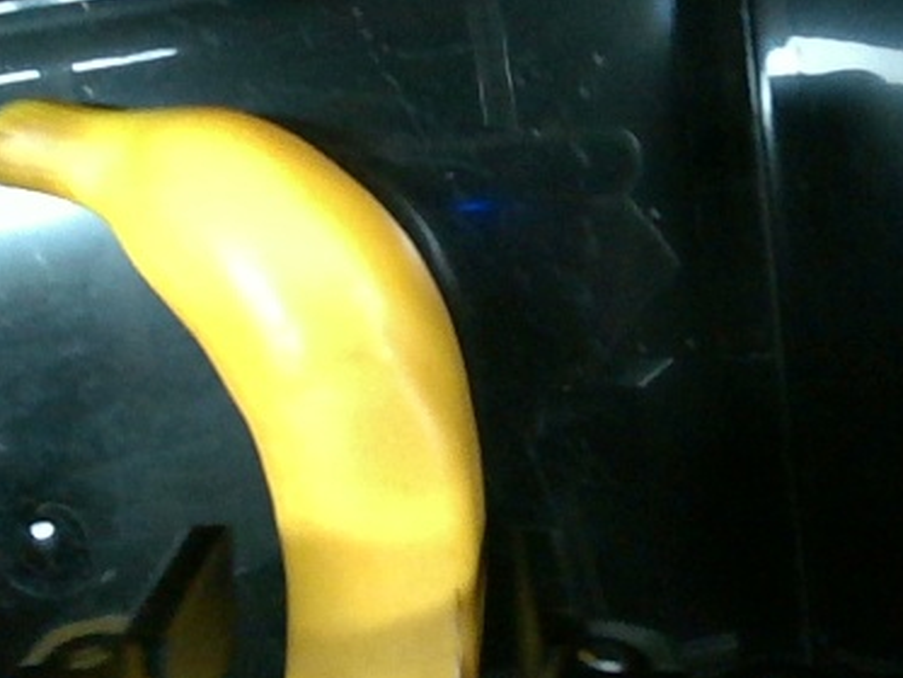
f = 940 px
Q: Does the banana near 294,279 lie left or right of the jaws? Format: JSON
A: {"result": "left"}
